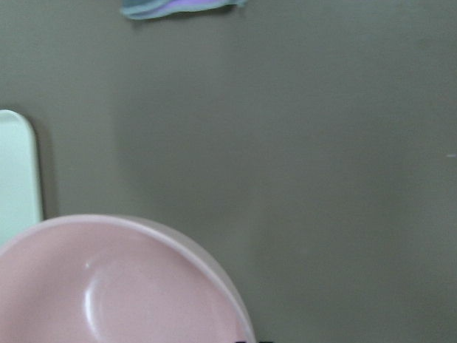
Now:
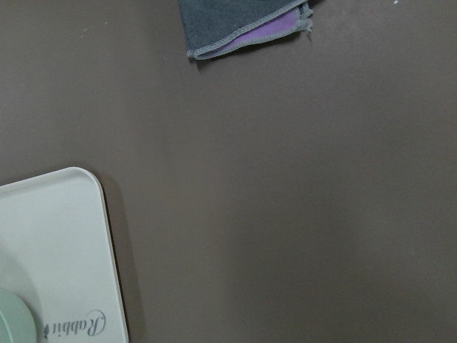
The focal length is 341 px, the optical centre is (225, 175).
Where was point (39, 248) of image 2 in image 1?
[17, 191]
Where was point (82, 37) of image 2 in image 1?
out of view
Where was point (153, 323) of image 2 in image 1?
hidden
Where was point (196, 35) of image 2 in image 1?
out of view
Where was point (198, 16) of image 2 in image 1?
out of view
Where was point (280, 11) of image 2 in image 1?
out of view
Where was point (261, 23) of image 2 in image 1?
out of view
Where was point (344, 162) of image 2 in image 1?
[314, 149]
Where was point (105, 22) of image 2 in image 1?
out of view
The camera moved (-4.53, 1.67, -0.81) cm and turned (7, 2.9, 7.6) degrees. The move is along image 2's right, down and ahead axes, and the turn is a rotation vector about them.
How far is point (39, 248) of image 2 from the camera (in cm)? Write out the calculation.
Same point in image 1: (17, 191)
Lens distortion: small
Corrected for the turn = (17, 191) rotated by (-7, -2.9, -7.6) degrees = (-5, 265)
Disparity in x = -5 − 39 = -44 px
Pixels from centre = -5 − 225 = -230 px
Depth = (focal length × move right − pixels from centre × move ahead) / disparity = (341 × (-4.53) − (-230) × (-0.81)) / (-44) = (-1544.73 − 186.3) / (-44) = -1731.03 / (-44) = 39.3 cm
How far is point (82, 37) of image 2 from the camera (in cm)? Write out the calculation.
Same point in image 1: out of view, so can't triangulate
Depth by eye ≈ 38.2 cm
